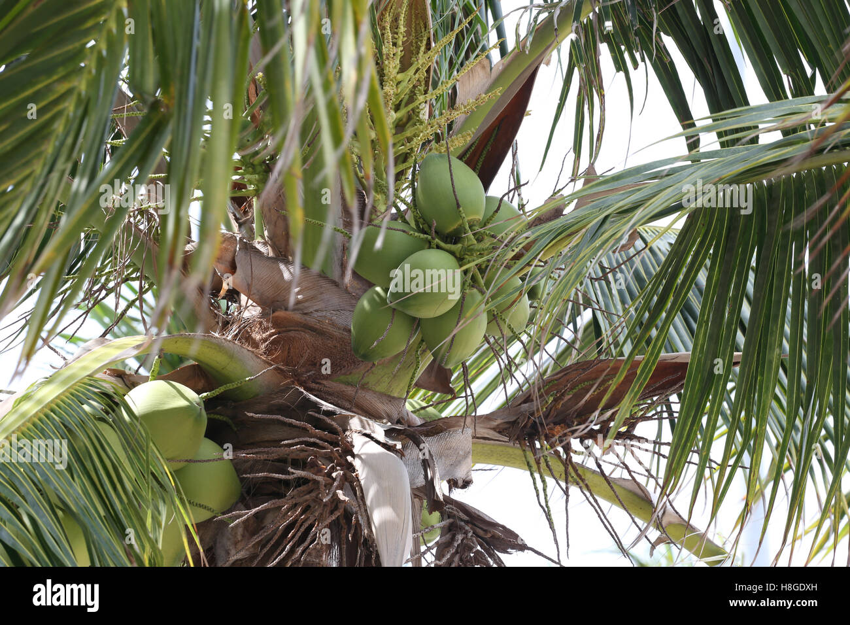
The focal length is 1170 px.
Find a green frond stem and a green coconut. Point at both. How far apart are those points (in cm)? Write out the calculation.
Green frond stem: at (611, 497), depth ≈ 389.9 cm
Green coconut: at (170, 418), depth ≈ 302.6 cm
Difference across the image ≈ 132.4 cm
Depth difference = 389.9 − 302.6 = 87.3 cm
Total distance = √(difference across the image² + depth difference²) = √(132.4² + 87.3²) = 158.6 cm
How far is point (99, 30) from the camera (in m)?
1.999
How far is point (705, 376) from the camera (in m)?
2.943
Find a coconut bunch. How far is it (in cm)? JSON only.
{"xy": [441, 270], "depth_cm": 301.1}
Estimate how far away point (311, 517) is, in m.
3.092
